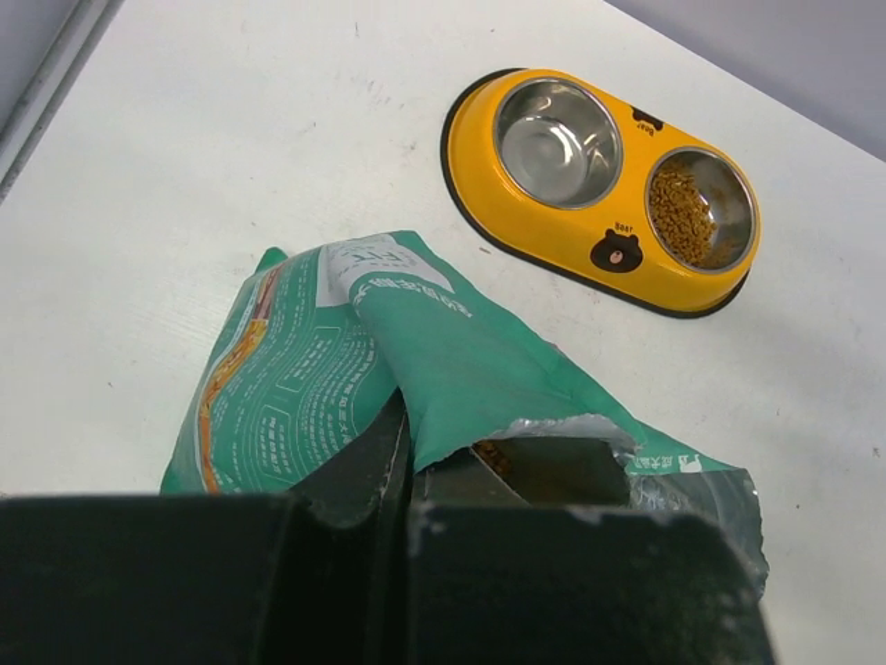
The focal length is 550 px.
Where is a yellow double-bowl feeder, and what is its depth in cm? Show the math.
Location: (571, 179)
Edge pixels: (447, 117), (748, 268)
Apparent span = √((748 - 447)² + (268 - 117)²) = 337 px
True span ≈ 35.3 cm
Distance from the camera = focal length × true span / apparent span = 550 × 35.3 / 337 = 57.6 cm
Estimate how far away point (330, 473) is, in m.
0.09
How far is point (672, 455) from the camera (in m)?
0.18
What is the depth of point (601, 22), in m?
0.63
